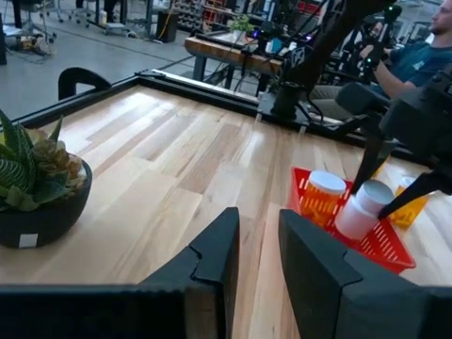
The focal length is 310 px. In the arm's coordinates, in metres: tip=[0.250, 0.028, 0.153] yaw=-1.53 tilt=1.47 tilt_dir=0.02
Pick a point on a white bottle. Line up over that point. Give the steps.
White bottle: pixel (357, 220)
Going straight down, the gripper lands: below the image
Error right in the image: about 0.149 m
Error up in the image: about 0.188 m
Image right, in the arm's axes = (cos(yaw), sin(yaw)) = (cos(-1.53), sin(-1.53)) = (0.041, -0.999)
Image up, in the arm's axes = (-sin(yaw), cos(yaw)) = (0.999, 0.041)
Move = error right * image right + error up * image up = 0.149 * (0.041, -0.999) + 0.188 * (0.999, 0.041) = (0.194, -0.141) m
Target = tip + move = (0.250, 0.028) + (0.194, -0.141) = (0.444, -0.113) m
Length of the move = sqrt(0.194^2 + (-0.141)^2) = 0.240 m
Already lined up (within 0.02 m)? 0.240 >= 0.02, so no
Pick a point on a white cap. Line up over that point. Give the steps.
White cap: pixel (323, 179)
Going straight down, the gripper lands: below the image
Error right in the image: about 0.116 m
Error up in the image: about 0.236 m
Image right, in the arm's axes = (cos(yaw), sin(yaw)) = (cos(-1.53), sin(-1.53)) = (0.041, -0.999)
Image up, in the arm's axes = (-sin(yaw), cos(yaw)) = (0.999, 0.041)
Move = error right * image right + error up * image up = 0.116 * (0.041, -0.999) + 0.236 * (0.999, 0.041) = (0.241, -0.106) m
Target = tip + move = (0.250, 0.028) + (0.241, -0.106) = (0.491, -0.078) m
Length of the move = sqrt(0.241^2 + (-0.106)^2) = 0.263 m
Already lined up (within 0.02 m)? 0.263 >= 0.02, so no
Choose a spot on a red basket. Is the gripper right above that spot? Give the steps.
Red basket: pixel (381, 248)
Going straight down, the gripper lands: below the image
Error right in the image: about 0.182 m
Error up in the image: about 0.176 m
Image right, in the arm's axes = (cos(yaw), sin(yaw)) = (cos(-1.53), sin(-1.53)) = (0.041, -0.999)
Image up, in the arm's axes = (-sin(yaw), cos(yaw)) = (0.999, 0.041)
Move = error right * image right + error up * image up = 0.182 * (0.041, -0.999) + 0.176 * (0.999, 0.041) = (0.183, -0.175) m
Target = tip + move = (0.250, 0.028) + (0.183, -0.175) = (0.433, -0.147) m
Length of the move = sqrt(0.183^2 + (-0.175)^2) = 0.253 m
Lined up (within 0.02 m)? 0.253 >= 0.02, so no
